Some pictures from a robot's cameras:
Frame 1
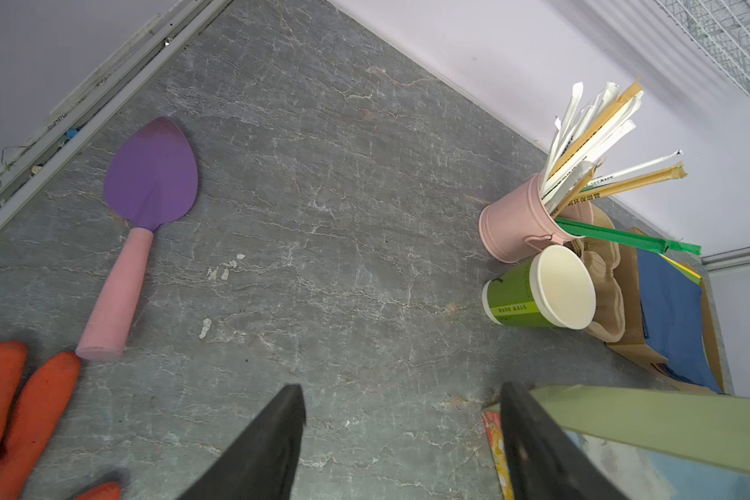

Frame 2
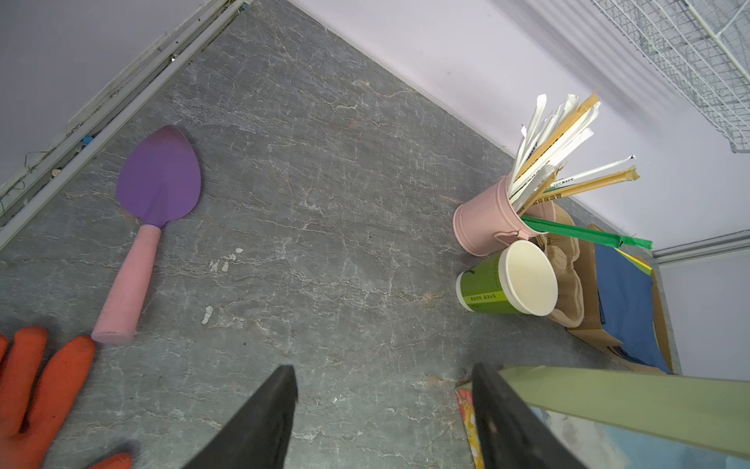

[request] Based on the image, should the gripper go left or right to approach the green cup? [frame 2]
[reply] right
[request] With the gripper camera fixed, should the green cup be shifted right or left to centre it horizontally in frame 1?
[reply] left
